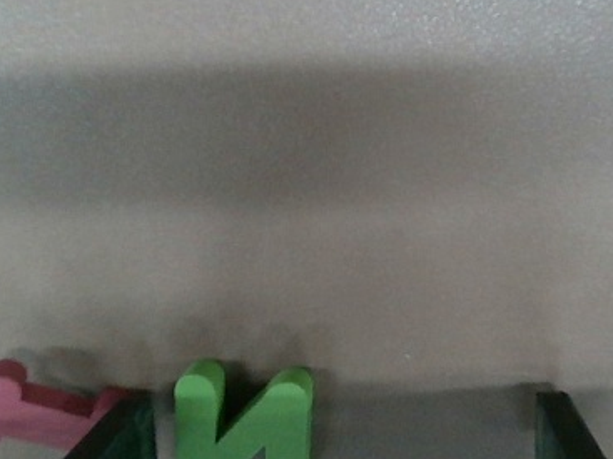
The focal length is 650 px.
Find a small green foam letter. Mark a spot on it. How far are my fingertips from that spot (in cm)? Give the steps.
Where the fingertips would meet: pixel (346, 406), depth ≈ 16.4 cm
Small green foam letter: pixel (273, 426), depth ≈ 14.1 cm
Forward = object depth − fingertip depth = 14.1 − 16.4 = -2.3 cm
Right of the fingertips ≈ -1.5 cm
Down from the fingertips ≈ -0.4 cm
Straight-line distance = √(forward² + right² + down²) = √((-2.3)² + (-1.5)² + (-0.4)²) = 2.8 cm
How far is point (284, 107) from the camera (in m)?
0.135
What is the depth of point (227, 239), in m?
0.141
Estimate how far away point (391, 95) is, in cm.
13.4
